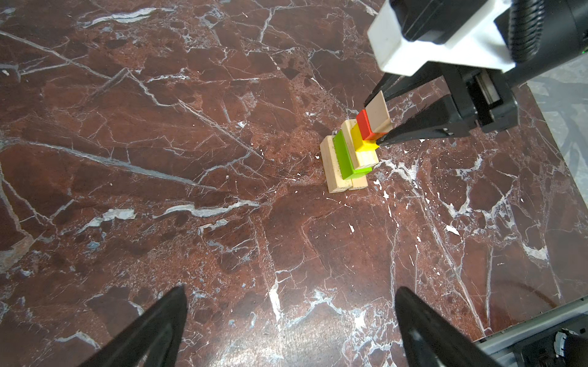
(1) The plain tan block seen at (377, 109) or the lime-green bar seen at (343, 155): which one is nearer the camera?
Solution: plain tan block
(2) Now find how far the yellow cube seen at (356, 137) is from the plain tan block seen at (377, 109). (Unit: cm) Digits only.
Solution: 4.1
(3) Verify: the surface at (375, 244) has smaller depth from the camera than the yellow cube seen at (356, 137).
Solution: no
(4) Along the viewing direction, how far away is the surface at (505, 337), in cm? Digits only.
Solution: 31.8
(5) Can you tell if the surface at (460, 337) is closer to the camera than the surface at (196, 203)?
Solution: yes
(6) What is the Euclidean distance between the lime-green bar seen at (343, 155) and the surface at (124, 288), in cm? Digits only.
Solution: 29.7
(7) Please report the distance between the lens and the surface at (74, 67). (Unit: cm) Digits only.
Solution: 27.2
